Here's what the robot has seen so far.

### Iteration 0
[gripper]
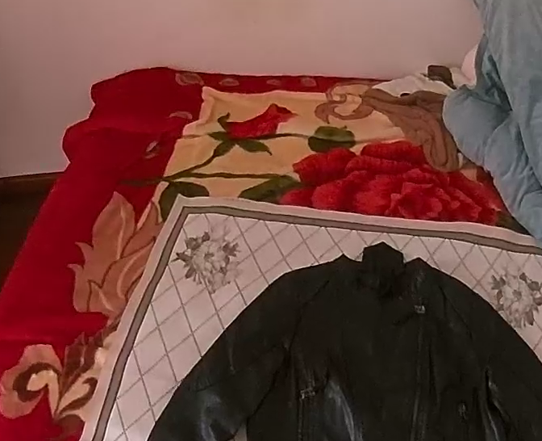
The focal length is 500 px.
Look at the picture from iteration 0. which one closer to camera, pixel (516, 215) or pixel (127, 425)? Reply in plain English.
That would be pixel (127, 425).
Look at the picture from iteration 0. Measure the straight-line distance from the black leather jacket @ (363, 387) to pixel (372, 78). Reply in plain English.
Straight line: 0.997m.

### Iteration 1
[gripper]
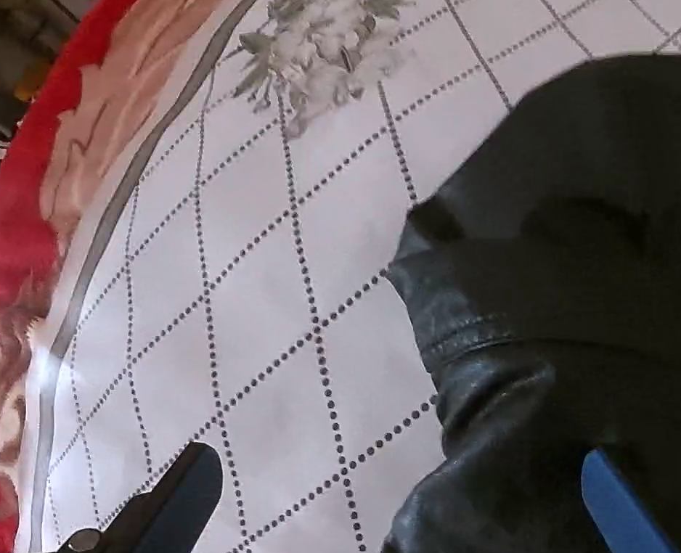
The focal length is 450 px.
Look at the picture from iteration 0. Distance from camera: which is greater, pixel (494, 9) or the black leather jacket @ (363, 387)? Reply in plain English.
Pixel (494, 9) is the farther one.
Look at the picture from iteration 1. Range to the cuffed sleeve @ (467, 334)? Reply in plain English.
The camera is 0.125m from the cuffed sleeve @ (467, 334).

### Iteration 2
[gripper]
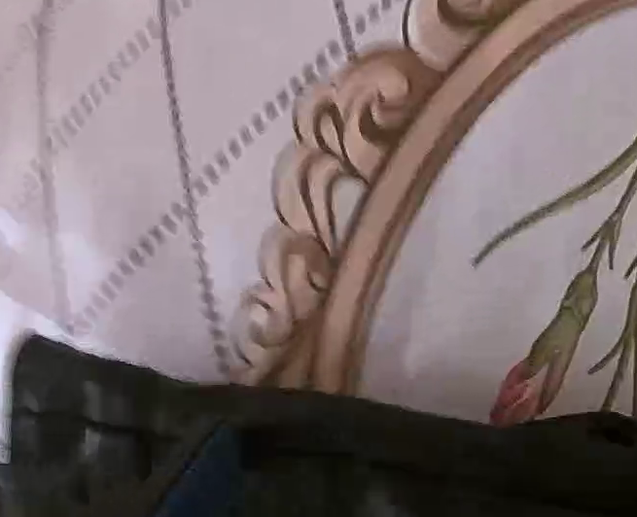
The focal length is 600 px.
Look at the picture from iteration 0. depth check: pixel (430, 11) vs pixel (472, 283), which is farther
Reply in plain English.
My answer is pixel (430, 11).

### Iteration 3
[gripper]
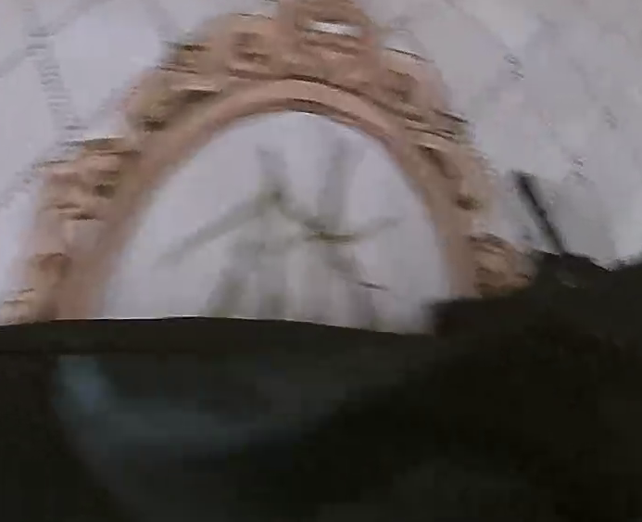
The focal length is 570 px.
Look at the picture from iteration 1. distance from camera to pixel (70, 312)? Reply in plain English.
0.262m.
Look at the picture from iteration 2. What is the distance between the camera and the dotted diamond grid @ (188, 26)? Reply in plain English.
About 0.163m from the camera.

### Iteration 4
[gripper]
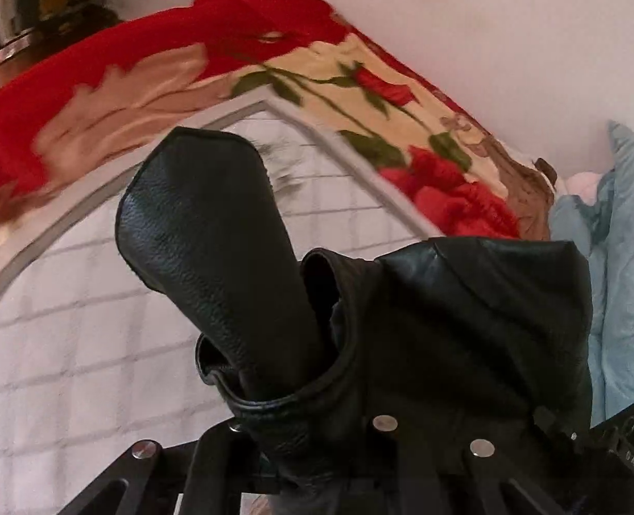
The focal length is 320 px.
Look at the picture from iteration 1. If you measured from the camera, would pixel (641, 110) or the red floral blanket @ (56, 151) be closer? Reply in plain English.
Pixel (641, 110) sits closer.
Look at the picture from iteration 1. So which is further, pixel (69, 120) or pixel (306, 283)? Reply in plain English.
Pixel (69, 120), by depth.
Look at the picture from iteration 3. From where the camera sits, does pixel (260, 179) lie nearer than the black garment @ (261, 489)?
nope
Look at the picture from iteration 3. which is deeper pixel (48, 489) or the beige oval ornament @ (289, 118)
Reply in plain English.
That would be the beige oval ornament @ (289, 118).
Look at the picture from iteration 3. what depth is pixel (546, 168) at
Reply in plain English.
About 0.251m.
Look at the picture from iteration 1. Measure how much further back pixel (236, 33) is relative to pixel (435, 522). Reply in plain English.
Approximately 0.189m.
